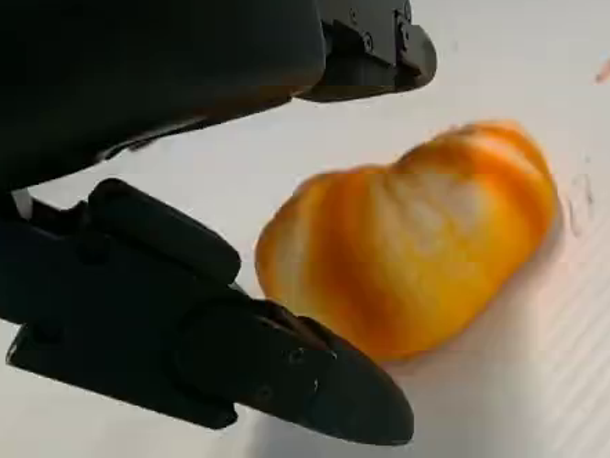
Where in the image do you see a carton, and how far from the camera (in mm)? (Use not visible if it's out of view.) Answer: not visible
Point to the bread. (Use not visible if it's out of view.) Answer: x=416, y=239
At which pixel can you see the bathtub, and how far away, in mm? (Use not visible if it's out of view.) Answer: not visible
